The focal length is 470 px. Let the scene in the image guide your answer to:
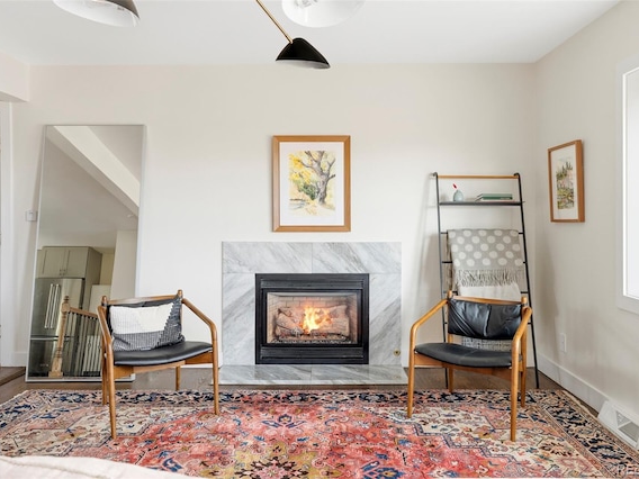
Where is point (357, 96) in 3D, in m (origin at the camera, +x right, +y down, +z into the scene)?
(0.33, -1.24, 4.07)

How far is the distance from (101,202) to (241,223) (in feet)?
3.90

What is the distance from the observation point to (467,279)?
3.83m

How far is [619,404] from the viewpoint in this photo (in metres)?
2.89

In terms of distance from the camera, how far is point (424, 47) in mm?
3665

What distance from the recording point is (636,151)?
9.17ft

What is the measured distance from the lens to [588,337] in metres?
3.26

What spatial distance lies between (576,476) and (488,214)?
2.25 meters

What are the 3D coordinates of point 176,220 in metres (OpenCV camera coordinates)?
(-1.25, -0.16, 4.13)

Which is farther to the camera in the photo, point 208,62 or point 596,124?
point 208,62

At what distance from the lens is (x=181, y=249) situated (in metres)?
4.13

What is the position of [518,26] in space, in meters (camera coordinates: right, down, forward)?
(1.38, -1.48, 3.26)

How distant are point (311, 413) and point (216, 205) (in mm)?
1945

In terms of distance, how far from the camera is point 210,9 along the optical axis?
3.03 metres

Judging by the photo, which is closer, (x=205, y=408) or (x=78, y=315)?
(x=205, y=408)

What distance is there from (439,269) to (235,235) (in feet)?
5.90

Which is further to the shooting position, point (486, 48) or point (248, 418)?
point (486, 48)

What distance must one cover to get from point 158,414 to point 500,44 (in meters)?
3.63

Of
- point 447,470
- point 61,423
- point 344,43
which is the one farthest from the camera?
point 344,43

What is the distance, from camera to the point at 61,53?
151 inches

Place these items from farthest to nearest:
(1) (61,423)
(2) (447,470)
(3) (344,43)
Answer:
(3) (344,43) > (1) (61,423) > (2) (447,470)

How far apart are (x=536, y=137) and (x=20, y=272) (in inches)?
182

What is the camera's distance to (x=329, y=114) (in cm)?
407
